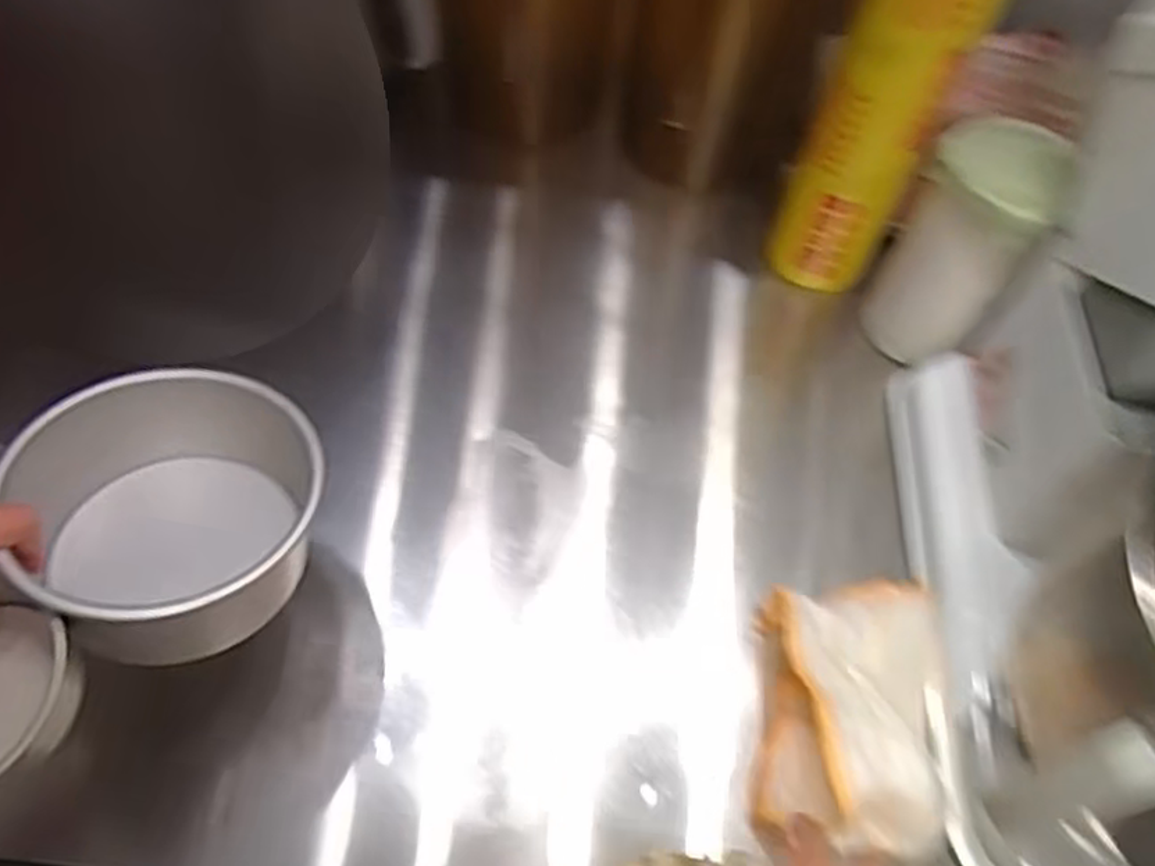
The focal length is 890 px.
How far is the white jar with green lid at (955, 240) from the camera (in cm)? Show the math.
Opposite edges: (1023, 120), (906, 365)
True size ≈ 21.2 cm
Size in pixels = √((1023 - 906)² + (365 - 120)²) = 272 px
Depth = focal length × true size / size in pixels = 890 × 21.2 / 272 = 69.4 cm
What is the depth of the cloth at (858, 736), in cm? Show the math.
Opposite edges: (846, 586), (846, 850)
True size ≈ 16.8 cm
Size in pixels = 850 - 586 = 264 px
Depth = focal length × true size / size in pixels = 890 × 16.8 / 264 = 56.6 cm
